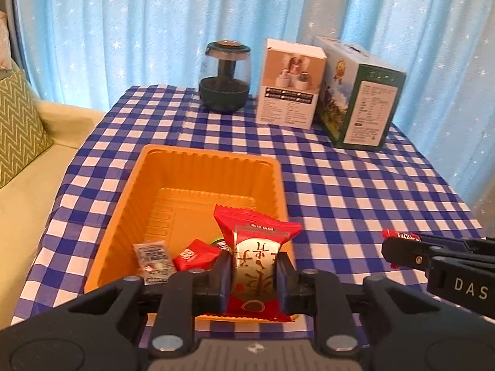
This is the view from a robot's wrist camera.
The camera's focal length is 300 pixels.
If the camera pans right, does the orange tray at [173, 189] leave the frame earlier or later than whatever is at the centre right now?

Earlier

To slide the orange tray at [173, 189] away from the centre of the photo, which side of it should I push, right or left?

Right

